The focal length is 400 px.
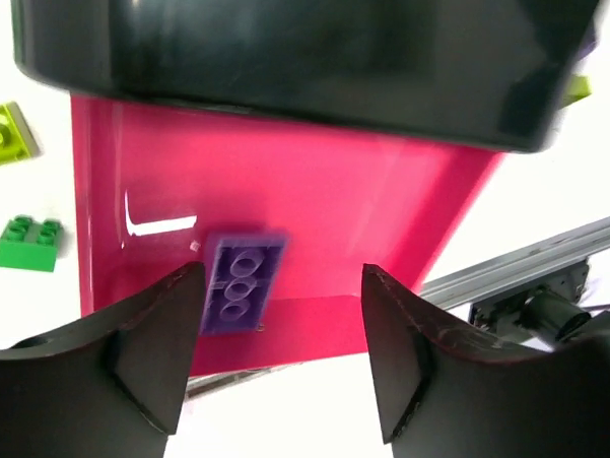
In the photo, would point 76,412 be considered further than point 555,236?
No

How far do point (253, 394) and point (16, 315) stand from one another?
0.739 ft

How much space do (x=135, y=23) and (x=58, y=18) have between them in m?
0.02

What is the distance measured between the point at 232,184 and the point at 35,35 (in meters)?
0.10

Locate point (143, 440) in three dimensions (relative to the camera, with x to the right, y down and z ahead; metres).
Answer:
(-0.038, 0.049, 0.092)

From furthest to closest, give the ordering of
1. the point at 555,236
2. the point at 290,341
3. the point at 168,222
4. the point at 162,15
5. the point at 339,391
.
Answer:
the point at 555,236 → the point at 339,391 → the point at 290,341 → the point at 168,222 → the point at 162,15

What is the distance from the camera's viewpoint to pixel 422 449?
0.08 metres

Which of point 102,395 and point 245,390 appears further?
point 245,390

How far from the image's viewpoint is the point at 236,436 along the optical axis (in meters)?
0.42

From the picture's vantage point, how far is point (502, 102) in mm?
137

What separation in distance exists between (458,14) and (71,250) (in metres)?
0.28

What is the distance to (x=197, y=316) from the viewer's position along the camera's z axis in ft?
0.46

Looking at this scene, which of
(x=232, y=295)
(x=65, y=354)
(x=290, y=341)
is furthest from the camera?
(x=290, y=341)

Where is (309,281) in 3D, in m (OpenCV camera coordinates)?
(0.002, 0.031, 0.237)

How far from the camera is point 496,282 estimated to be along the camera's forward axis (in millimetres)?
495

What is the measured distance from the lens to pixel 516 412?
0.05 meters

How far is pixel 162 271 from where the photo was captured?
0.629ft

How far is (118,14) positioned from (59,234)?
0.728 feet

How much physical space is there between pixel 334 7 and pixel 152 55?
0.05 metres

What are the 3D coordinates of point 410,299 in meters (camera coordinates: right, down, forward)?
(0.028, 0.018, 0.106)

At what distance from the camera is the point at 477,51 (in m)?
0.12

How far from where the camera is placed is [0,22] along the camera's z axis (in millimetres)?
213

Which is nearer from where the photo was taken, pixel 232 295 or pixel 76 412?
pixel 76 412
